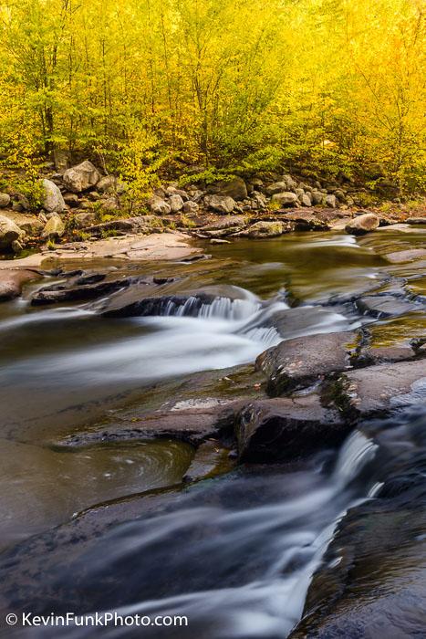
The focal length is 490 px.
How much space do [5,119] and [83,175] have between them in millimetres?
2631

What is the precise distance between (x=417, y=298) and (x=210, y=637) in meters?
4.68

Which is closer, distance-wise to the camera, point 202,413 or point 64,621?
point 64,621

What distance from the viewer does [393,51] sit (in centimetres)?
1691

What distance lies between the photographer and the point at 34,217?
44.8 ft

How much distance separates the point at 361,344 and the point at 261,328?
2122 millimetres

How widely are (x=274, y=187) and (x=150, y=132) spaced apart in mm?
4677

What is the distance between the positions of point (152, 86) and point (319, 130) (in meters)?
6.47

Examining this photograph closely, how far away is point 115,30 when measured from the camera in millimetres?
15625

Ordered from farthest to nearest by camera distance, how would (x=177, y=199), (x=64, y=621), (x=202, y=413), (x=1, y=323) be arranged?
(x=177, y=199)
(x=1, y=323)
(x=202, y=413)
(x=64, y=621)

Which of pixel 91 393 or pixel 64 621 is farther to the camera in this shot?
pixel 91 393

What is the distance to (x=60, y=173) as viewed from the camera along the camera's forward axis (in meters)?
15.6

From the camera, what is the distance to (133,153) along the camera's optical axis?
14773 mm

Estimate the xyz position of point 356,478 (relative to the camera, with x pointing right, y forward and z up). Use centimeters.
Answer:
(79, 272, -88)

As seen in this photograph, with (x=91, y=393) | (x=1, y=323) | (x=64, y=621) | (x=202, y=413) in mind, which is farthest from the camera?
(x=1, y=323)

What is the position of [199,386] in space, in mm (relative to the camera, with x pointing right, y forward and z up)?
(-125, 4465, -610)

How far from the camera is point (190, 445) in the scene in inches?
135

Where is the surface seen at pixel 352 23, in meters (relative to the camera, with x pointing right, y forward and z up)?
(5.91, 20.77, 12.53)

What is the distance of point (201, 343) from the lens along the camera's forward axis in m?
6.19

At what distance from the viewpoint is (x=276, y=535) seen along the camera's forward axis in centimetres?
253

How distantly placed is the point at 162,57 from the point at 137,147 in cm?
485

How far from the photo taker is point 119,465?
3260mm

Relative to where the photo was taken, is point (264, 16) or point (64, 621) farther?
point (264, 16)
